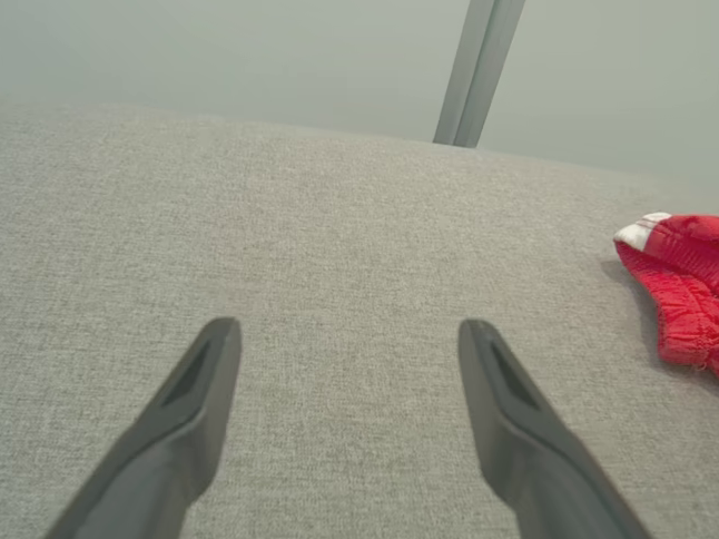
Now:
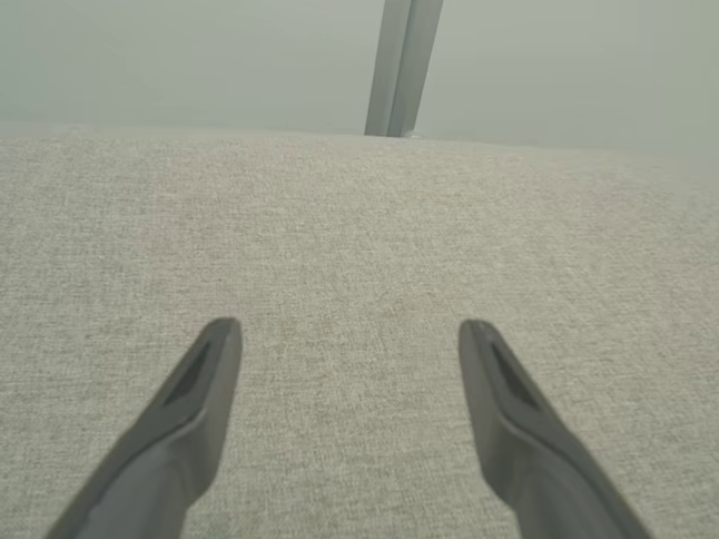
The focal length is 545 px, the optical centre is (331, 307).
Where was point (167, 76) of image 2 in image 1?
[267, 84]
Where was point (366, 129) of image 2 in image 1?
[435, 140]
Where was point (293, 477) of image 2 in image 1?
[376, 339]
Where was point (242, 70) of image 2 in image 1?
[330, 84]
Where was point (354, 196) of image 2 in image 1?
[425, 184]
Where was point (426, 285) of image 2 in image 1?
[474, 246]
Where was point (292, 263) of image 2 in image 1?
[378, 222]
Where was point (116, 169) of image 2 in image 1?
[248, 149]
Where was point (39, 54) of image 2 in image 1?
[165, 58]
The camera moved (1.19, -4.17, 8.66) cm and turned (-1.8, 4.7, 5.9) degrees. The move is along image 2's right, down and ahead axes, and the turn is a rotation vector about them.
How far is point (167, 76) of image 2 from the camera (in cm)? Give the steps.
Match in image 1: (267, 84)
Lens distortion: small
With the camera's turn undone = (267, 84) rotated by (1.8, -4.7, -5.9) degrees = (196, 71)
Disparity in x = 196 - 167 = 29 px
Pixels from centre = 196 - 331 = -135 px
Depth = (focal length * move right - pixels from centre * move ahead) / disparity = (545 * 1.19 - (-135) * 8.66) / 29 = (648.55 - (-1169.1)) / 29 = 1817.65 / 29 = 62.7 cm
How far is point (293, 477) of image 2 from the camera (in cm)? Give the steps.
Match in image 1: (376, 339)
Lens distortion: small
With the camera's turn undone = (376, 339) rotated by (1.8, -4.7, -5.9) degrees = (333, 319)
Disparity in y = 319 - 477 = -158 px
Pixels from centre = 319 - 307 = 12 px
Depth = (focal length * move down - pixels from centre * move ahead) / disparity = (545 * (-4.17) - 12 * 8.66) / (-158) = (-2272.65 - 103.92) / (-158) = -2376.57 / (-158) = 15.0 cm
